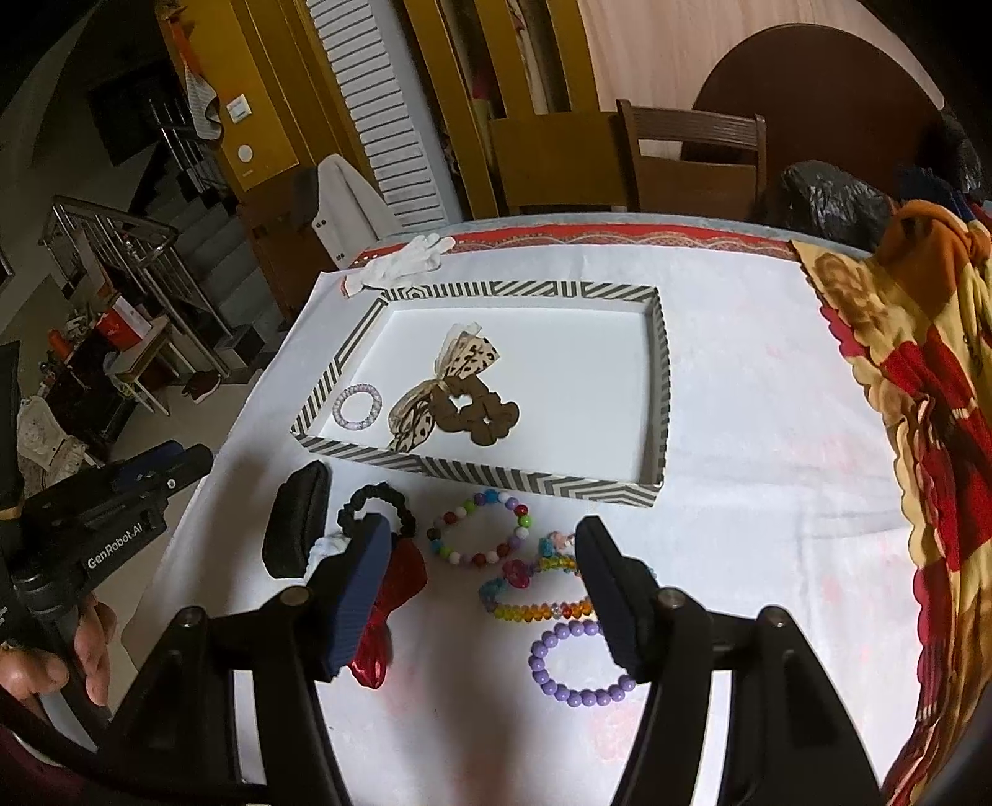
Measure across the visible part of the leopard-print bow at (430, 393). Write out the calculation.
Real size ≈ 12.2 cm
Opposite edges: (393, 435), (481, 336)
Size in pixels = sqrt((481 - 393)^2 + (435 - 336)^2) = 132 px
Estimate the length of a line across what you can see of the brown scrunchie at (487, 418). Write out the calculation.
Real size ≈ 4.7 cm
Opposite edges: (455, 431), (487, 387)
Size in pixels = sqrt((487 - 455)^2 + (431 - 387)^2) = 54 px
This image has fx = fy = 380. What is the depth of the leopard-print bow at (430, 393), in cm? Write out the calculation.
Distance from the camera = focal length * real size / size in pixels = 380 * 12.2 / 132 = 35.1 cm
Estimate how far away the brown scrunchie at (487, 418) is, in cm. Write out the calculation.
Distance from the camera = focal length * real size / size in pixels = 380 * 4.7 / 54 = 33.1 cm
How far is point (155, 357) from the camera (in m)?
2.214
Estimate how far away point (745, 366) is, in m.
0.303
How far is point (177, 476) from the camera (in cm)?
15.4
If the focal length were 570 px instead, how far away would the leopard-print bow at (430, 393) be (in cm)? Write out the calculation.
Distance from the camera = focal length * real size / size in pixels = 570 * 12.2 / 132 = 52.7 cm
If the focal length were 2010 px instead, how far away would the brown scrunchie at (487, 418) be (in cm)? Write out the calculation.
Distance from the camera = focal length * real size / size in pixels = 2010 * 4.7 / 54 = 174.9 cm
